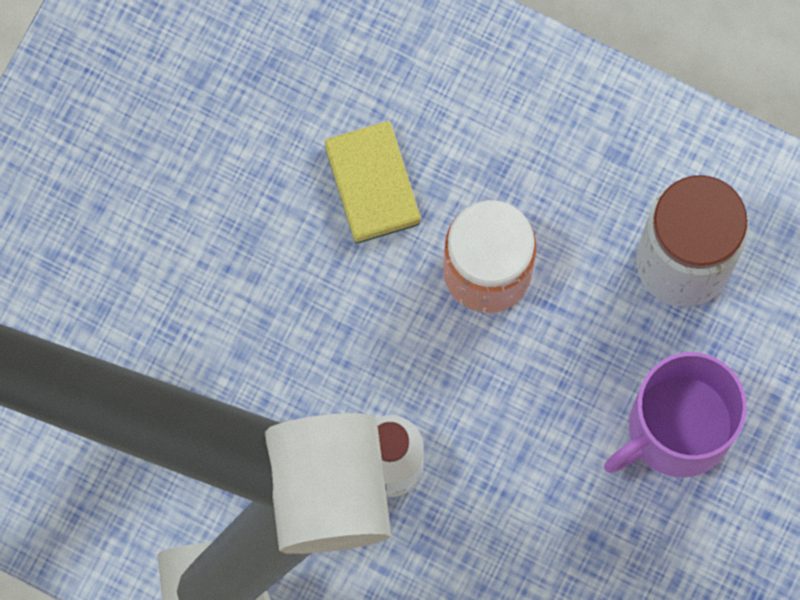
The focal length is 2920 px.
Q: How far off is the mug @ 684,416 from whoever took this picture in m? Roughly is fine.
A: 2.4
Q: How far into the scene is the bottle @ 400,454, counting from the camera in m? Roughly is fine.
A: 2.3
Q: The jar @ 489,256 and the point at 9,397: which of them is farther from the lens?
A: jar @ 489,256
